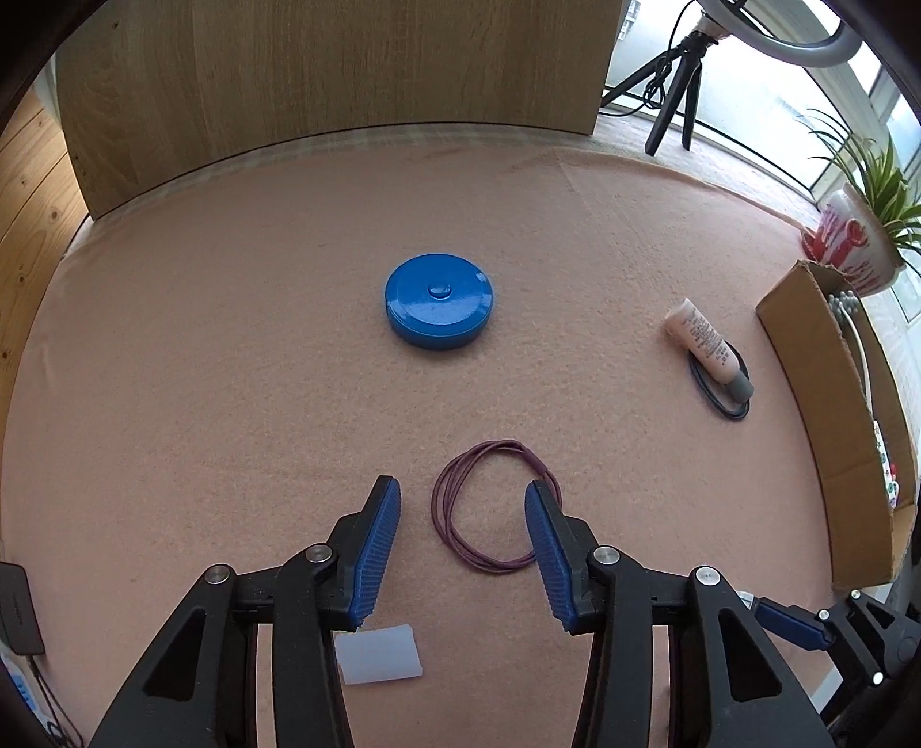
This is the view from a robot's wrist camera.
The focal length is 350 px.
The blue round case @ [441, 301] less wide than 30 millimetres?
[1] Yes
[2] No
2
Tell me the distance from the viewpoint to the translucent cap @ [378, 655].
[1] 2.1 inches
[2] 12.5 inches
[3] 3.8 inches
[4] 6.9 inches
3
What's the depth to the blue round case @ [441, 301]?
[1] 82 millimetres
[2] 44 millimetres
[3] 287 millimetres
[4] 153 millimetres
4
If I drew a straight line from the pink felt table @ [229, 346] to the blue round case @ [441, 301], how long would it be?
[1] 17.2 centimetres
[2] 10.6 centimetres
2
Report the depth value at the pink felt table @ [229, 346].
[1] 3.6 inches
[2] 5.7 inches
2
